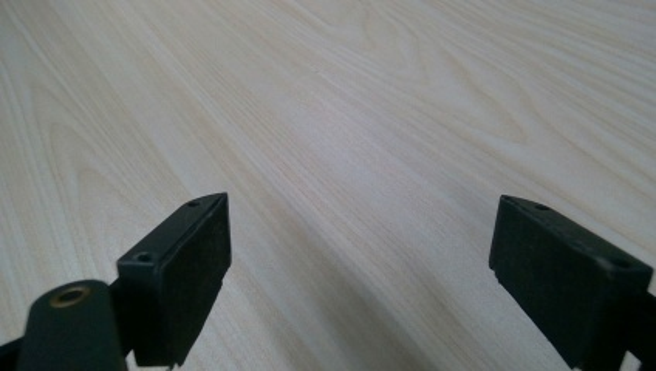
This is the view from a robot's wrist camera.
**Depth ordering question: the spot at pixel 543,317 in front of the spot at pixel 175,110 relative to the camera? Write 1 for yes and 0 for no.**
1

**Can you measure the spot at pixel 635,79 to the spot at pixel 235,347? No need to be exact.**
219 mm.

**How far is the spot at pixel 635,79 from where the picture was taken? No need to be exact.**
162 mm.

**How far is the spot at pixel 548,251 from the spot at pixel 175,110? No need to be exact.**
184 mm.

**How far does the camera sit from the spot at pixel 399,48? No need to be exact.**
189 mm.

**I want to know how far the spot at pixel 235,347 is from the camera. No need to be exact.**
129 mm.

